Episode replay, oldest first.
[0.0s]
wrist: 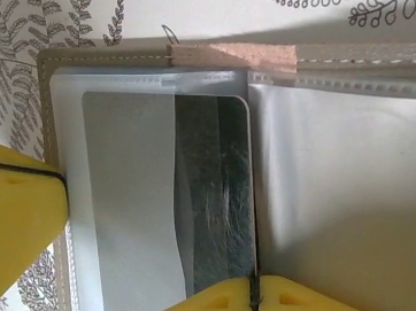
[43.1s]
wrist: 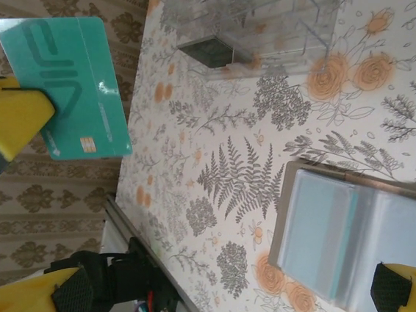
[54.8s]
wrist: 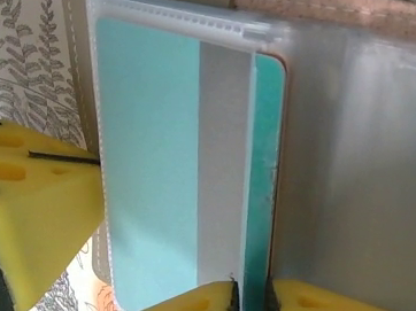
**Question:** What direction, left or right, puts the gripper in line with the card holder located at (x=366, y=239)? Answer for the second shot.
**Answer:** Relative to the gripper, the card holder located at (x=366, y=239) is on the right.

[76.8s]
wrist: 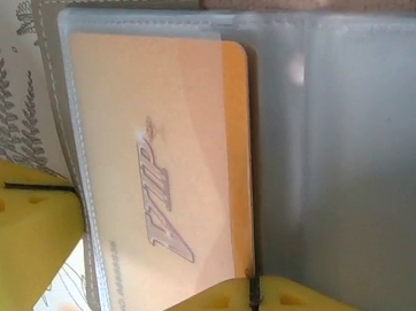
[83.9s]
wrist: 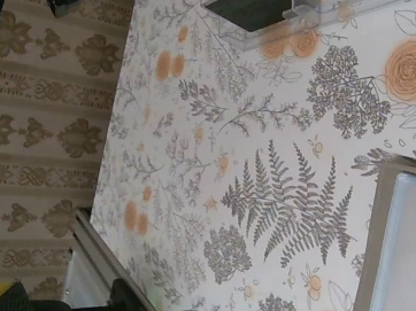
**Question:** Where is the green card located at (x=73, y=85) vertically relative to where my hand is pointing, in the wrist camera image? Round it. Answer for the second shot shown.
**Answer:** From the hand camera's perspective, the green card located at (x=73, y=85) is offset from the gripper centerline by 2in up.

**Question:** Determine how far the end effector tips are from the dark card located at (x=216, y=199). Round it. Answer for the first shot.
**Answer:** Distance from the claw tips to the dark card located at (x=216, y=199) is estimated at 1in.

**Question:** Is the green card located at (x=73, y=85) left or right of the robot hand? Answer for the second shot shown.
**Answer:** Aligning the TCP with the green card located at (x=73, y=85) requires a shift to the left.

